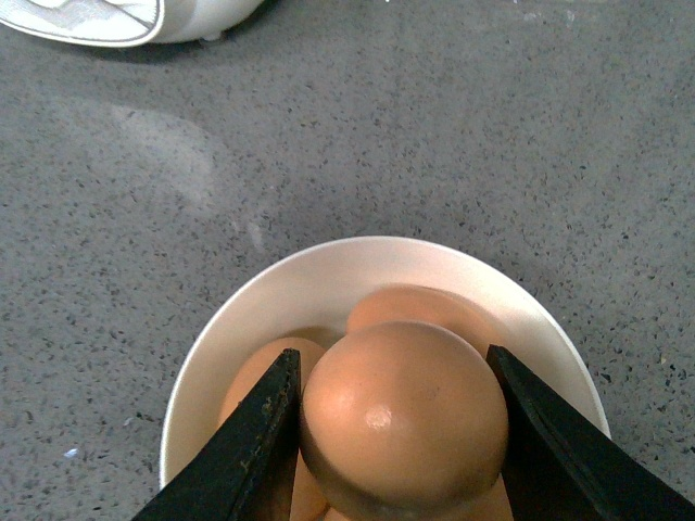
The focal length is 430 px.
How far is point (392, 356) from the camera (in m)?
0.08
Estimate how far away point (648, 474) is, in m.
0.06
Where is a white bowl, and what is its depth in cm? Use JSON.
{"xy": [307, 292], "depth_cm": 14.2}
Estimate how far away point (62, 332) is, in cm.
18.1
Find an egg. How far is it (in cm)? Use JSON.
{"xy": [404, 428], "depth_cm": 7.4}
